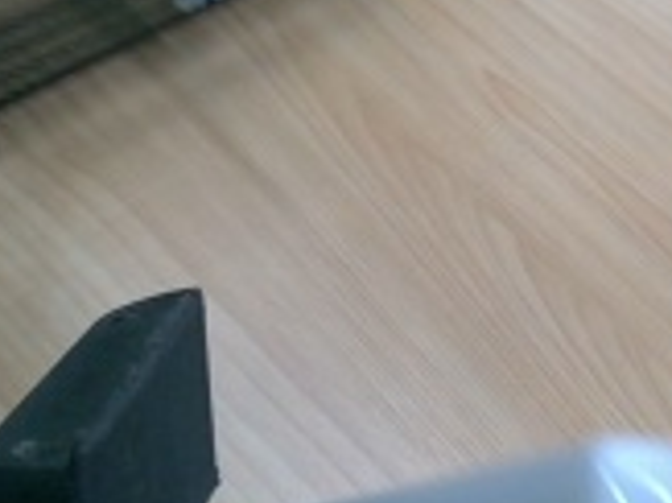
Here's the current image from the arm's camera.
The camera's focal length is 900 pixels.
Query: Camera distance of the point at [447, 22] (cm)? Just the number.
Result: 40.6
Query: quick check: the point at [261, 18] or the point at [270, 463] closer to cam?
Result: point at [270, 463]
Query: Find the real distance, not the image one, between the point at [261, 18] and the point at [270, 463]. Give it in cm. Just the number.
Result: 20.3
Query: Is the separation between the point at [142, 237] and the camera under 75 centimetres?
Result: Yes
Query: Range to the point at [554, 303] (cm)? Just the number.
Result: 32.5
Query: How far is the point at [525, 393] from me, looking through this camera (cm)? Just the number.
Result: 30.3
Query: For this image, determine the depth of the point at [476, 270]. Give it in cm. Just the number.
Result: 33.1
Query: How far apart are the point at [142, 237] and the point at [525, 393] in real space, point to point (cm)? Just the number.
Result: 14.8
